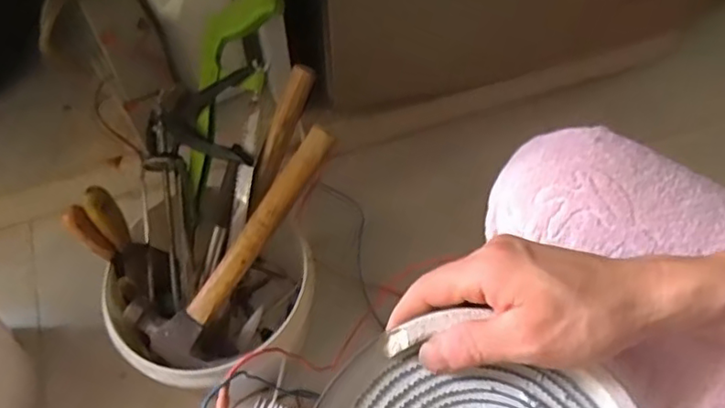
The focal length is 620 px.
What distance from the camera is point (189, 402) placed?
78.0 centimetres

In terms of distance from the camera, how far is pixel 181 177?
0.73m

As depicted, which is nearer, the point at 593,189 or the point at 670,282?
the point at 670,282

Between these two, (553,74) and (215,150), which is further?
(553,74)

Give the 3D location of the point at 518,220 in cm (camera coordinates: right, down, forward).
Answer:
(10.2, 1.0, 40.4)

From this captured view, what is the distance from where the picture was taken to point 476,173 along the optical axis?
40.07 inches

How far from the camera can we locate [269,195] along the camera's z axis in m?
0.66

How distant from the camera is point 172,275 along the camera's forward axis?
2.417 feet

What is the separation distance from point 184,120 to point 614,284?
545 millimetres

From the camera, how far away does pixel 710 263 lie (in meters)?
0.32

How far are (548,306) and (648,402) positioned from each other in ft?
0.41

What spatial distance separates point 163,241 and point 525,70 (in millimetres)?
569

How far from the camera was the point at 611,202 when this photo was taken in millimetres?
382

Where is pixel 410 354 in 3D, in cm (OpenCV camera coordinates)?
(2.7, 8.6, 35.2)

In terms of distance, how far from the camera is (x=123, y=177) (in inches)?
35.26

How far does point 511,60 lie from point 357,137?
25.4 centimetres

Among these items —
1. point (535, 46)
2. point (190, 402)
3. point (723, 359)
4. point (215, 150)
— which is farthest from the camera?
point (535, 46)

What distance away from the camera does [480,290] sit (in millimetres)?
332

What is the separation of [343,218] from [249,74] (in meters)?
0.29

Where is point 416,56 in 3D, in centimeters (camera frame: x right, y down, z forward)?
(7.7, -20.9, 87.4)

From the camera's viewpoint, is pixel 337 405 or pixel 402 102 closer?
pixel 337 405

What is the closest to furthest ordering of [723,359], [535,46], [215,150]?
1. [723,359]
2. [215,150]
3. [535,46]

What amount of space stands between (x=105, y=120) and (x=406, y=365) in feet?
2.21
